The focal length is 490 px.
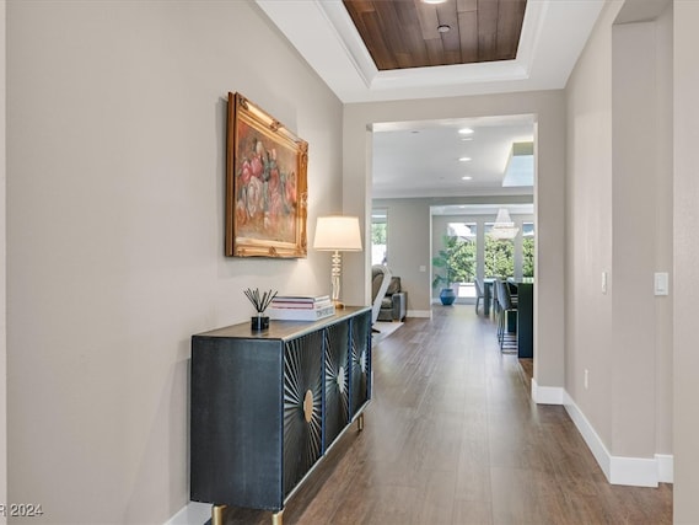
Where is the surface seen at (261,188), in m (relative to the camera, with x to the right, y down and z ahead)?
(-0.47, -0.39, 2.61)

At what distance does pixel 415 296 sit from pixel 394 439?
7.70 m

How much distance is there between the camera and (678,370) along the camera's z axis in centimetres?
143

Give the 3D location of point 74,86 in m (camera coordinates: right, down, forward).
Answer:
(-0.82, -0.53, 1.49)

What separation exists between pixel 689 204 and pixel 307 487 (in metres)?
2.10

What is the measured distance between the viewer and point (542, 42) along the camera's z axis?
10.2ft

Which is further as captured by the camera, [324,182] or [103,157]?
[324,182]

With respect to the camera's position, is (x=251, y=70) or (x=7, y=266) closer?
(x=7, y=266)

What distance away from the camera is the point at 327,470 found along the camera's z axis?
2.70m

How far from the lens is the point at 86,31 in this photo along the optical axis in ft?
5.03

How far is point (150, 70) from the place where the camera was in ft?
5.98

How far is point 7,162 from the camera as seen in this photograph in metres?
1.28

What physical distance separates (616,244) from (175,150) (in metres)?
2.20

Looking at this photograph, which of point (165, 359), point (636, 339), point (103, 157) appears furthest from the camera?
point (636, 339)

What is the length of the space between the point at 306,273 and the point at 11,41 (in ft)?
7.66

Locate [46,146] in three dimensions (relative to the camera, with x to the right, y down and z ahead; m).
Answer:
(-0.85, -0.32, 1.39)

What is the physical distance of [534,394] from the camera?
13.3 feet

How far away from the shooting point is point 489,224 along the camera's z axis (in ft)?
43.9

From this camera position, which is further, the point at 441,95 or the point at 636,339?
the point at 441,95

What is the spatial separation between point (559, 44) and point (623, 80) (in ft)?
2.59

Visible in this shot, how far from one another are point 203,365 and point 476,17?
2.68 metres

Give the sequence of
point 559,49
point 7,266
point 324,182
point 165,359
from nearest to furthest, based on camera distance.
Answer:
point 7,266 → point 165,359 → point 559,49 → point 324,182

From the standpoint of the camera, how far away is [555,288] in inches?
156
